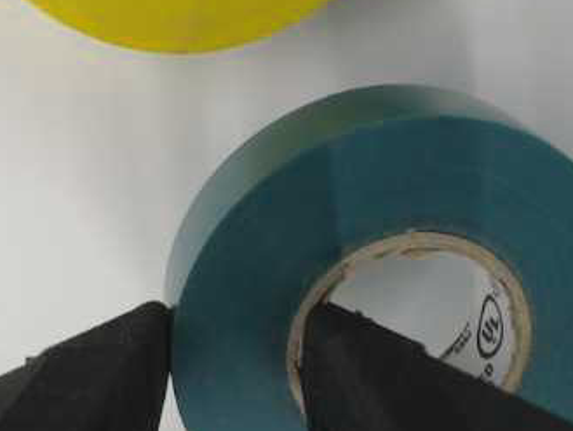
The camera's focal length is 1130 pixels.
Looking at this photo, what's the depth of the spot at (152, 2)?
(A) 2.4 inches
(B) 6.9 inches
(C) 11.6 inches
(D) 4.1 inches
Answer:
B
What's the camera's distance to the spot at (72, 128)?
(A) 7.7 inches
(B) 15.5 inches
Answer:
A
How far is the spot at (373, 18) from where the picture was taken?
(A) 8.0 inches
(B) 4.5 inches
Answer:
A
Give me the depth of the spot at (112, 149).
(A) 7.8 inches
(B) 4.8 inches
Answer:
A
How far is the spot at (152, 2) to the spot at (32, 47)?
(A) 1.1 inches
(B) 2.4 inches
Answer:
A
